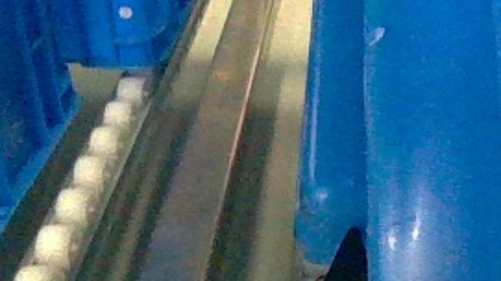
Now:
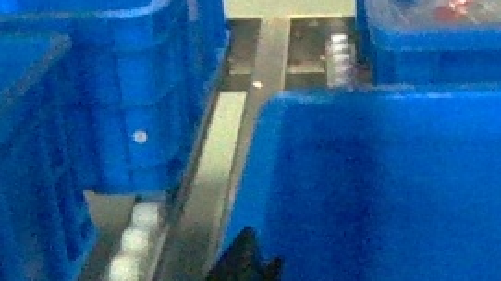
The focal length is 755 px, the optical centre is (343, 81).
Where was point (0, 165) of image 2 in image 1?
out of view
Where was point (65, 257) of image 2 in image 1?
[44, 125]
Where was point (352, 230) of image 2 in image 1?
hidden
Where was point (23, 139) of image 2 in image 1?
out of view
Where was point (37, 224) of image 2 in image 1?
[14, 92]
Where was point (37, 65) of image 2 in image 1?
out of view
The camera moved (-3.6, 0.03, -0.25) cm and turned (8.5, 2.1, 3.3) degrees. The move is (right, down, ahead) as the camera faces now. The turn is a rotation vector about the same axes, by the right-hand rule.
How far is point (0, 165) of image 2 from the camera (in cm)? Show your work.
Same point in image 1: out of view, so can't triangulate
Depth by eye ≈ 43.3 cm
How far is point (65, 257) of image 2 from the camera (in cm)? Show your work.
Same point in image 1: (44, 125)
Lens distortion: small
Corrected for the turn = (44, 125) rotated by (-8.5, -2.1, -3.3) degrees = (11, 260)
Parallax in x = 11 - 65 = -54 px
Pixels from centre = 11 - 343 = -332 px
Depth = (focal length · move right - pixels from centre · move ahead) / parallax = (755 · (-3.6) - (-332) · (-0.25)) / (-54) = (-2718 - 83) / (-54) = -2801 / (-54) = 51.9 cm
